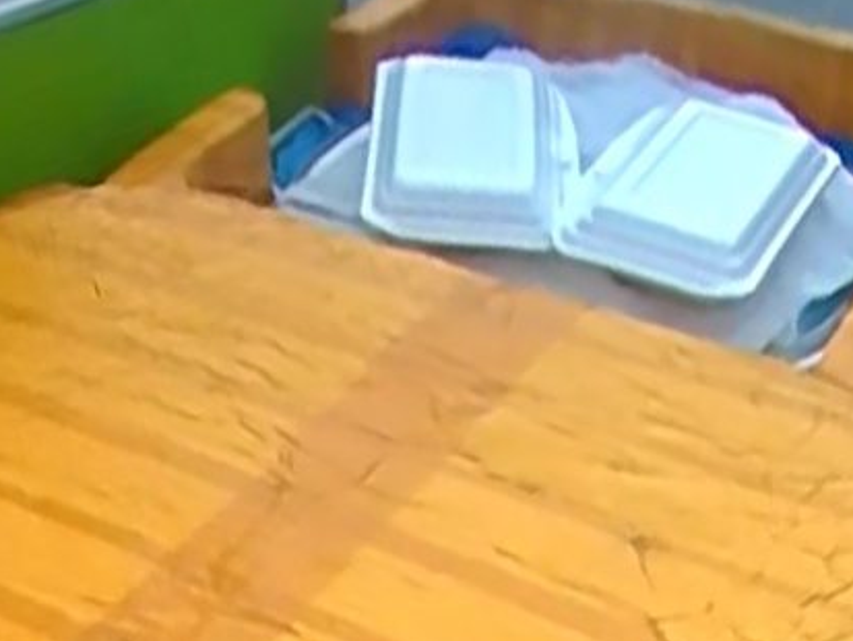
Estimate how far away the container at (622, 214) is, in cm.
84.7
